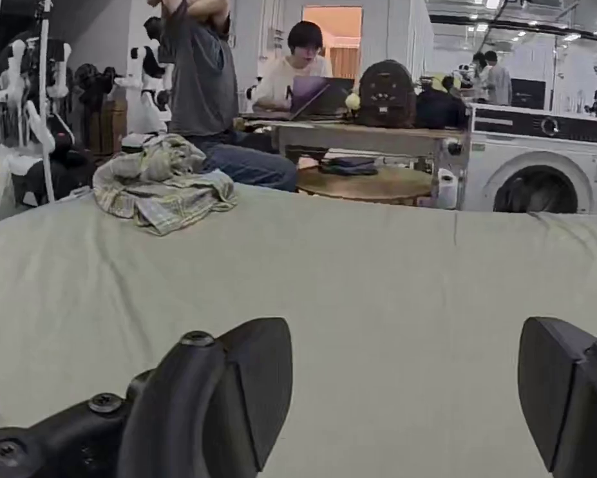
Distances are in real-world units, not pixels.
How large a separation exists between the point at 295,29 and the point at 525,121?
143.7 cm

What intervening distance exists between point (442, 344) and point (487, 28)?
8.181 metres

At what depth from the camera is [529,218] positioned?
32.12 inches

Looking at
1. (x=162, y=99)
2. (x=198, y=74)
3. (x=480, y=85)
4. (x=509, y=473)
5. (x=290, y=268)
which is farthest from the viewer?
(x=480, y=85)

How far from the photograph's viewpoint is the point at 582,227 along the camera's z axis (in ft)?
2.394

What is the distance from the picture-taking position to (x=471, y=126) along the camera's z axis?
1170 mm

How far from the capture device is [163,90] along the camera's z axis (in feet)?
11.455

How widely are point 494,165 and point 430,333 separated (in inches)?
39.17

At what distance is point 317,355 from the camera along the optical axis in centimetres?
42.1

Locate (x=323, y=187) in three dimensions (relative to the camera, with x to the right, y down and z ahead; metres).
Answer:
(0.114, -0.235, 1.684)

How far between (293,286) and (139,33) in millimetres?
4994

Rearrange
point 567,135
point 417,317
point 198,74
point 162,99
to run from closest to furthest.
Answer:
point 417,317, point 567,135, point 198,74, point 162,99

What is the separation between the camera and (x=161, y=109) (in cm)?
355.3

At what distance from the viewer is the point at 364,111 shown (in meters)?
1.340

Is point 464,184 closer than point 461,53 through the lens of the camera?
Yes

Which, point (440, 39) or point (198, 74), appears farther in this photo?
point (440, 39)

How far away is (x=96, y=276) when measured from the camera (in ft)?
1.823

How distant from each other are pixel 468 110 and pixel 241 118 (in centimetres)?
96.5

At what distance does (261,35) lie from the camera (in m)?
5.444

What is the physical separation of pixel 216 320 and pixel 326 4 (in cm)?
652.1

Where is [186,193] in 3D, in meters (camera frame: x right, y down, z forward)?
(-0.260, -0.094, 0.833)

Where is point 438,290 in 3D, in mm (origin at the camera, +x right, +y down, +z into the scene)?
(210, 86, 537)
